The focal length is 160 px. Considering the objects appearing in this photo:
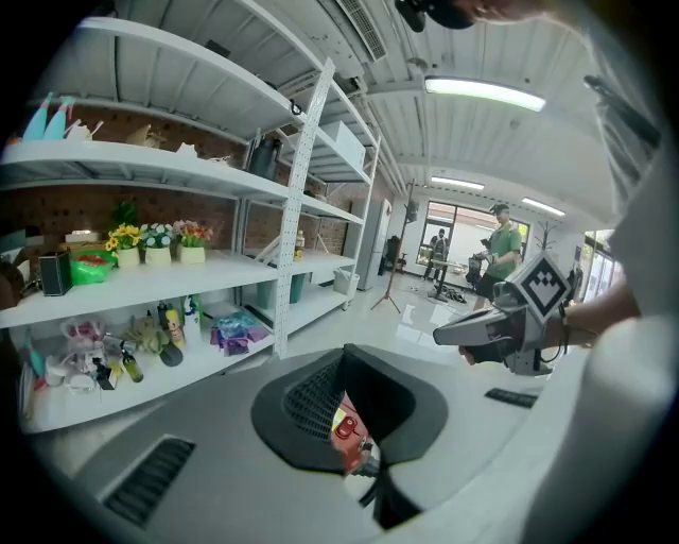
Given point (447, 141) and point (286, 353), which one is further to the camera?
point (447, 141)

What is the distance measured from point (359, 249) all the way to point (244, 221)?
1.123 metres

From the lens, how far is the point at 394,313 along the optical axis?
2008 mm

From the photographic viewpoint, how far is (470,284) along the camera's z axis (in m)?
4.287

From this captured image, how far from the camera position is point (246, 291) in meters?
1.329

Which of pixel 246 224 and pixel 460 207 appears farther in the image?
pixel 460 207

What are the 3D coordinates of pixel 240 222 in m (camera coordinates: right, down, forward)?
(-0.767, -0.372, 1.091)

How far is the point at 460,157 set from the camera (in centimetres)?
236.8

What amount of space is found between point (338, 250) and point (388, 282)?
5.236ft

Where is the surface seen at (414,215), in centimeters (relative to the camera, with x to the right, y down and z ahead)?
(87.6, -66.2, 175.0)

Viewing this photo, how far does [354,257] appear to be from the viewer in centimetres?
172.1

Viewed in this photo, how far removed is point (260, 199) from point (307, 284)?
3.723 ft

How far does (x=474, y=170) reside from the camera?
7.747 feet

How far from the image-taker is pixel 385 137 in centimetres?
251.5

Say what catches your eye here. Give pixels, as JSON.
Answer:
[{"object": "red vacuum cleaner", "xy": [347, 439]}]

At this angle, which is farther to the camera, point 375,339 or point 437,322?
point 437,322

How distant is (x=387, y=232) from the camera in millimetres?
5194

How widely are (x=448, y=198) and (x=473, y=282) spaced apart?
2714 millimetres
